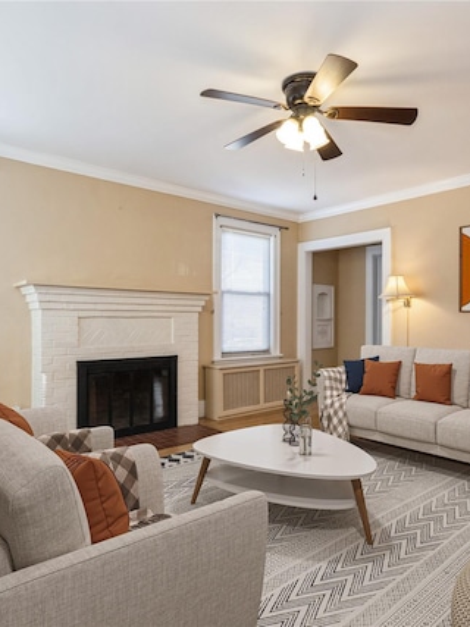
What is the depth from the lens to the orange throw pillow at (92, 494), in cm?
131.1
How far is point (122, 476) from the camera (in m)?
1.950
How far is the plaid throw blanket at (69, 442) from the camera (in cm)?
233.2
